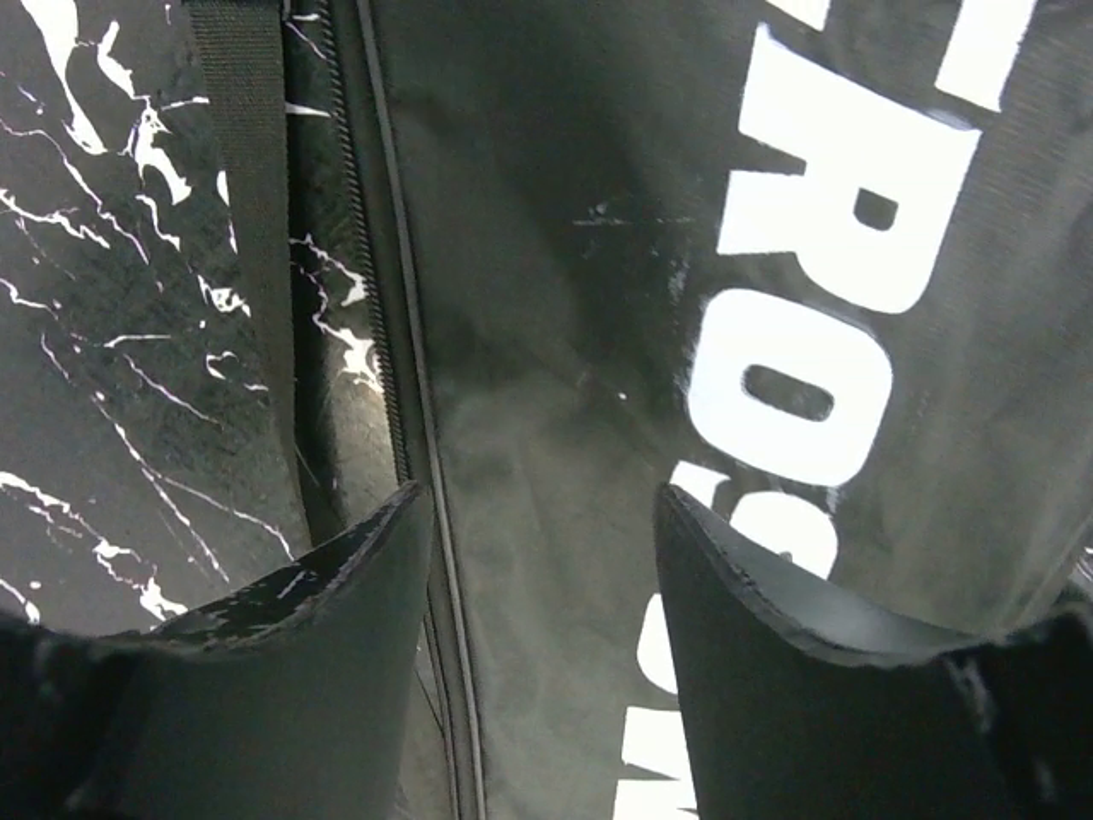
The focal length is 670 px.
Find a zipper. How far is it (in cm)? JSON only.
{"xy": [350, 46], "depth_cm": 13.8}
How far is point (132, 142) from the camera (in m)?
0.15
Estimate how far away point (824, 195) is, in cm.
14.9
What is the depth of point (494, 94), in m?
0.14
